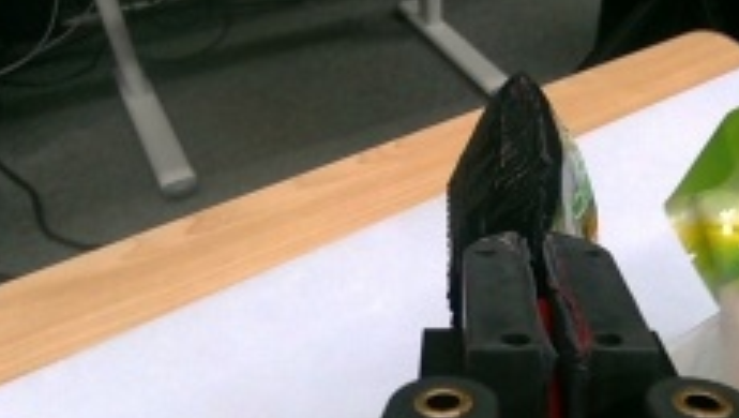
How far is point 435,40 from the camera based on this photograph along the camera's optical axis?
5.768 feet

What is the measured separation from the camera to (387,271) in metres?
0.38

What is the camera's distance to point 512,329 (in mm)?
80

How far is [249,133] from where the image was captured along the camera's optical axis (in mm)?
1560

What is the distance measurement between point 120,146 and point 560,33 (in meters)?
1.10

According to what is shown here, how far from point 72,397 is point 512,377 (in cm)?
30.9

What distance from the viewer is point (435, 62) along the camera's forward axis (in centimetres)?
173.1

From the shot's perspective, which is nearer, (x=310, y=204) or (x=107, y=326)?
(x=107, y=326)

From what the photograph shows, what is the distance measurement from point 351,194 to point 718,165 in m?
0.27

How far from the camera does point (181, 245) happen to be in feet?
1.41

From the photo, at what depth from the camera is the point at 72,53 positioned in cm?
184.0

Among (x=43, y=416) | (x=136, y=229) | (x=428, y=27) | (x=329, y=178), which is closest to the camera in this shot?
(x=43, y=416)

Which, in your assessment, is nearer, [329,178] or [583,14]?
[329,178]

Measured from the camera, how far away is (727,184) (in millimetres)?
217

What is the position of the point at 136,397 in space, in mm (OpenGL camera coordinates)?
(-106, -87, -333)

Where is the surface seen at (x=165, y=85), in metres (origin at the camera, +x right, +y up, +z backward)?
(-0.464, 0.283, -1.713)

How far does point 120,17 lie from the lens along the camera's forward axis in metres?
1.52

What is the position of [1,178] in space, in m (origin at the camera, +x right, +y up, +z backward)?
(-0.723, 0.057, -1.498)

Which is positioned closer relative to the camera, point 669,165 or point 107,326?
point 107,326

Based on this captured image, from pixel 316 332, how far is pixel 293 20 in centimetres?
166.5

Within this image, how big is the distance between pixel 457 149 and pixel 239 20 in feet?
5.12

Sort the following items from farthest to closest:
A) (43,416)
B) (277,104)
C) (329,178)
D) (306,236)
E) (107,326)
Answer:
(277,104) → (329,178) → (306,236) → (107,326) → (43,416)

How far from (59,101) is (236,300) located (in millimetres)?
1485
